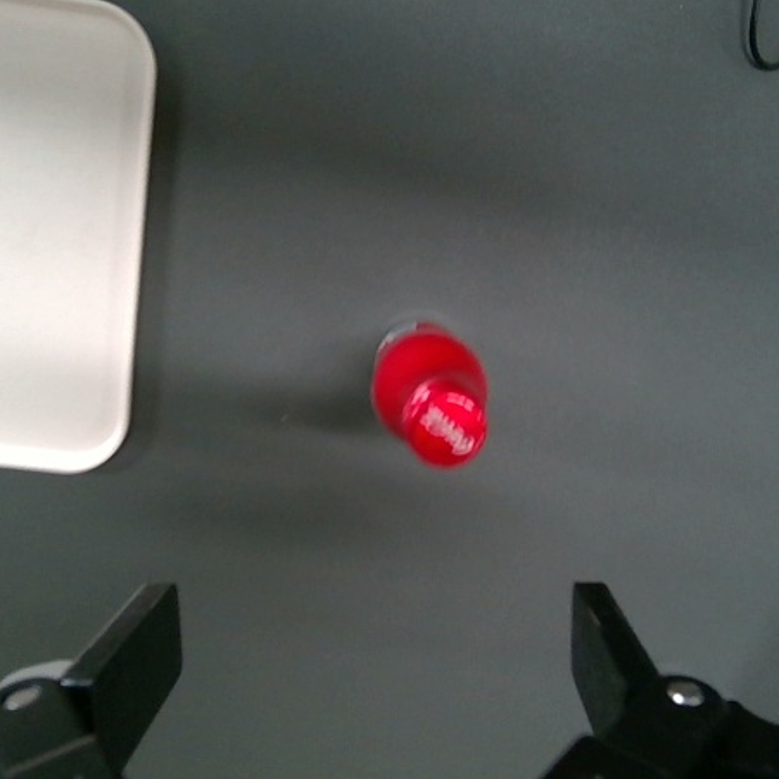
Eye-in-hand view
how should the end effector move to reach the bottle, relative to itself
Reply in plain English.
=> From the current fingertip position, the bottle is reached by moving 0.016m right, 0.037m up and 0.098m forward.
